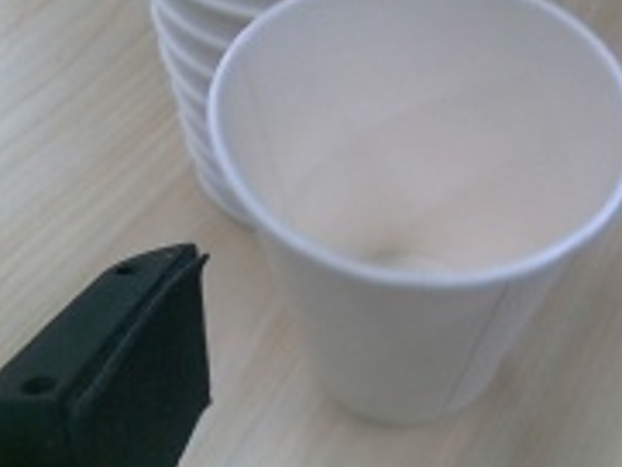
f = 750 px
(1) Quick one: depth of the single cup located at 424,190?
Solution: around 9 in
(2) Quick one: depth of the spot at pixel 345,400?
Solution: around 9 in
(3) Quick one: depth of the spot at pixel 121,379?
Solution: around 3 in
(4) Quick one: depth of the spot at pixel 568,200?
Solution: around 7 in
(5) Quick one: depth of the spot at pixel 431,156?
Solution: around 8 in
